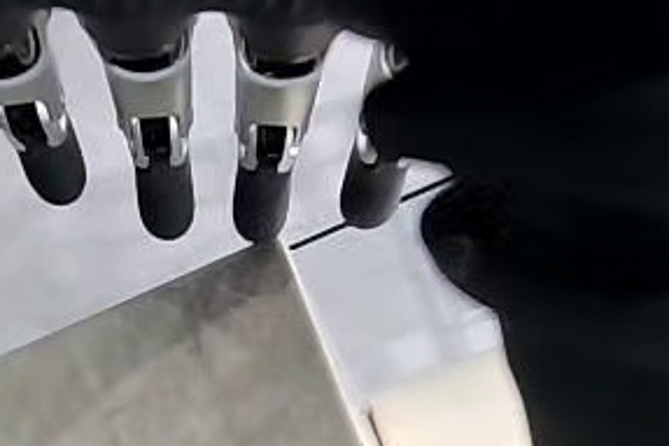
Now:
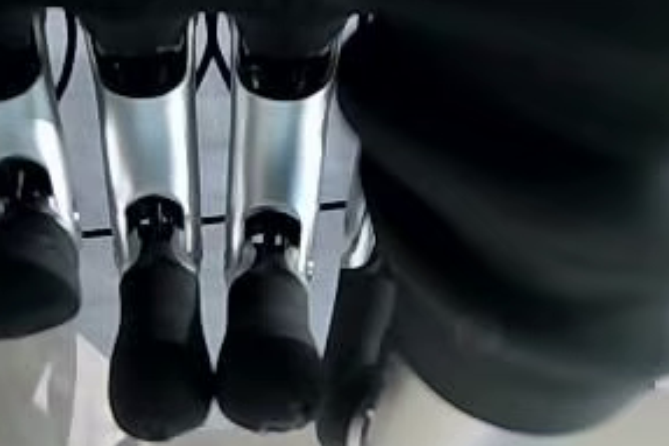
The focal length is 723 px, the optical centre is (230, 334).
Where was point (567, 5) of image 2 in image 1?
on the gripper
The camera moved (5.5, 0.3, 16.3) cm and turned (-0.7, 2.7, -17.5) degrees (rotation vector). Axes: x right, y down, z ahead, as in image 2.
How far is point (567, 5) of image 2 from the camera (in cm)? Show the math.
Match in image 1: it moves with the camera, so can't triangulate
Depth by eye ≈ 4.6 cm
